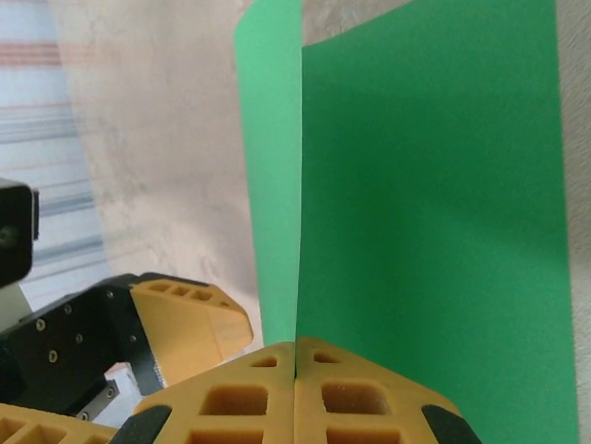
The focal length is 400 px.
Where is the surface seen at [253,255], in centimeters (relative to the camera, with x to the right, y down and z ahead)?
(-2.4, 1.9, 23.1)

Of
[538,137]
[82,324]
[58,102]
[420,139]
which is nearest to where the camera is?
[538,137]

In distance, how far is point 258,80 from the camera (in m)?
0.184

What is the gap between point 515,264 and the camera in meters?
0.110

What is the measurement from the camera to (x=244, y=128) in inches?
8.07

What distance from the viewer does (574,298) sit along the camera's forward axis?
0.100 meters

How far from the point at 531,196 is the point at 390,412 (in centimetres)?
7.0

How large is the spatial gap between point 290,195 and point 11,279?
12.1 centimetres

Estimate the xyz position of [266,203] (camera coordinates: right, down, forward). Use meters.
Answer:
(-0.014, -0.009, 0.204)

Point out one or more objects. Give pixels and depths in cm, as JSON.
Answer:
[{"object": "paper", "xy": [431, 174], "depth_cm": 12.4}]

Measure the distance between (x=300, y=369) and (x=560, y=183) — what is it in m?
0.076

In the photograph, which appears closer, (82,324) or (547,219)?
(547,219)

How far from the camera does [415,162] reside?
0.127m

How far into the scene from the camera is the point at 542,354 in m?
0.110

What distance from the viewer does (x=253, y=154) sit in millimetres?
203

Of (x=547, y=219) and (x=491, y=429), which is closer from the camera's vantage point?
(x=547, y=219)

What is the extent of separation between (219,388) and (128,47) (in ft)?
1.053

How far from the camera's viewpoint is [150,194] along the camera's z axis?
363mm
